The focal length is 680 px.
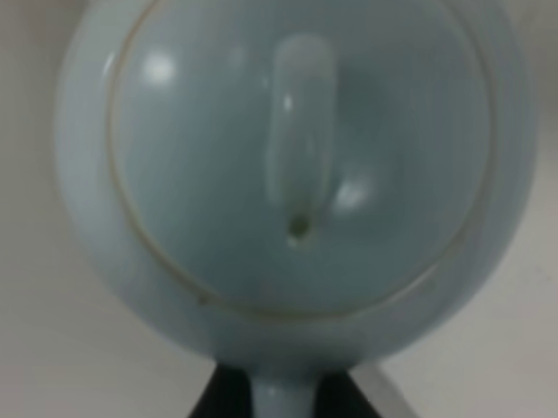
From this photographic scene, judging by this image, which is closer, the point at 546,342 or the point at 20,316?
the point at 546,342

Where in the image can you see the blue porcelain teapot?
[293,149]

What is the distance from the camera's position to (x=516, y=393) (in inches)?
11.30

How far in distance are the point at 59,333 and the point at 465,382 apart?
0.183 m

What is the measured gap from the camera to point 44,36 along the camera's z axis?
0.986 feet

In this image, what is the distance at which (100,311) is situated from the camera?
0.306 m

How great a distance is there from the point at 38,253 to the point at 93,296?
31 millimetres

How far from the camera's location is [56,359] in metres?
0.310

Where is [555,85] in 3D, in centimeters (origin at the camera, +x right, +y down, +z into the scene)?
(7.2, -3.2, 18.0)

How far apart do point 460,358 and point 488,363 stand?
0.012 meters

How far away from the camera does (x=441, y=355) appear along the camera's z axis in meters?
0.298

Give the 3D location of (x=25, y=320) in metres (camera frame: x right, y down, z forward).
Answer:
(-0.115, 0.050, 0.306)

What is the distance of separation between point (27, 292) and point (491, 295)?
19.8 centimetres

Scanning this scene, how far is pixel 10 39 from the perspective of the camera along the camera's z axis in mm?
300

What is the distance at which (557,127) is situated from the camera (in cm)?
18.9

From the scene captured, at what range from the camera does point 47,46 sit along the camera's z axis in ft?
0.984

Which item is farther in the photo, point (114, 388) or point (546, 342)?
point (114, 388)
